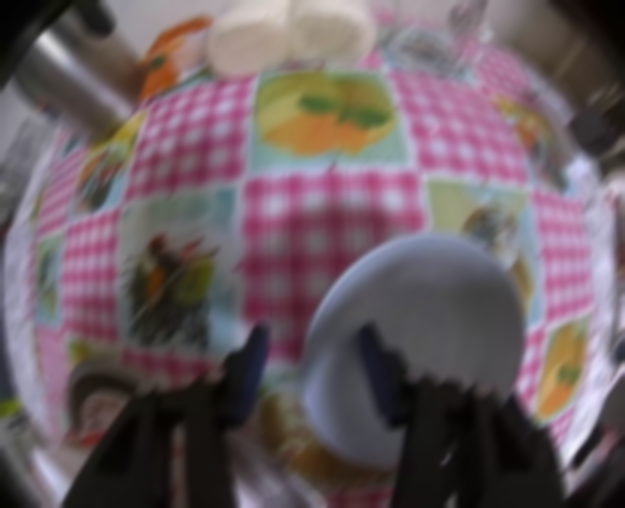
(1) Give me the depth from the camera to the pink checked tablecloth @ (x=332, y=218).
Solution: 0.151 m
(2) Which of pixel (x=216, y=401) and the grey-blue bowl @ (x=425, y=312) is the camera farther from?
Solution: The grey-blue bowl @ (x=425, y=312)
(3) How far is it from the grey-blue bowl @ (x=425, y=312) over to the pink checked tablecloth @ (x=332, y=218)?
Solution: 0.081 m
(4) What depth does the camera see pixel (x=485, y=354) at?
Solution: 0.104 m
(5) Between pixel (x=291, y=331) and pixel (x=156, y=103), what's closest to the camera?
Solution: Pixel (x=291, y=331)
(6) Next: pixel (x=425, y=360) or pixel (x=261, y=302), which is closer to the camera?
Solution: Pixel (x=425, y=360)
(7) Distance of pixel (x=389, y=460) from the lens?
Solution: 0.084 m
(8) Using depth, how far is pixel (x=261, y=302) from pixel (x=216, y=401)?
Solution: 0.087 m
